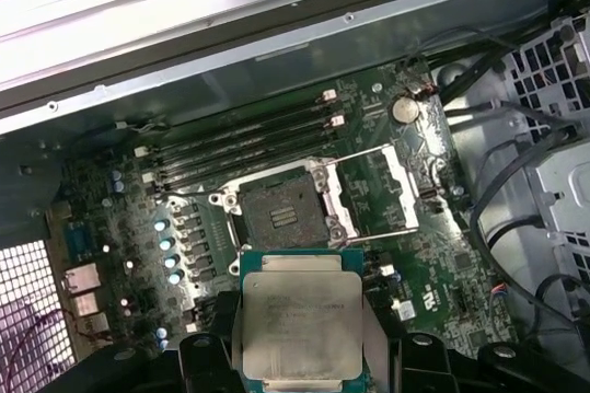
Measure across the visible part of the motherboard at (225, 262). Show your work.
True size ≈ 30.7 cm
Endpoints: (65, 304), (469, 200)
Size in the image = sqrt((469 - 65)^2 + (304 - 200)^2) = 417 px
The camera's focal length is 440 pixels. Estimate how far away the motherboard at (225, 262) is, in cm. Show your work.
Depth = focal length * true size / size in the image = 440 * 30.7 / 417 = 32.4 cm
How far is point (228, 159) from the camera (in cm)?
33.7
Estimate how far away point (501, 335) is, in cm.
32.5
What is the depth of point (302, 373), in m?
0.15
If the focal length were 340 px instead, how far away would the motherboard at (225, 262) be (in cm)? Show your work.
Depth = focal length * true size / size in the image = 340 * 30.7 / 417 = 25.0 cm
